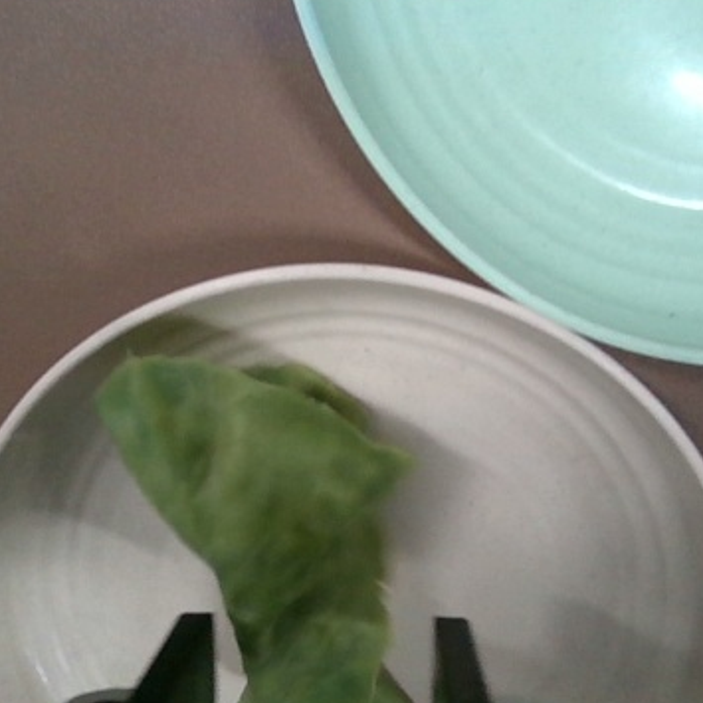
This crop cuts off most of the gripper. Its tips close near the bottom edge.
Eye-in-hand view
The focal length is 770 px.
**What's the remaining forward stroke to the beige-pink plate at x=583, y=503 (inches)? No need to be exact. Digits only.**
1

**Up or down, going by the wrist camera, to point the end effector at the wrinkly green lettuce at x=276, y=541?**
up

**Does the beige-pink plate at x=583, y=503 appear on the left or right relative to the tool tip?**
right

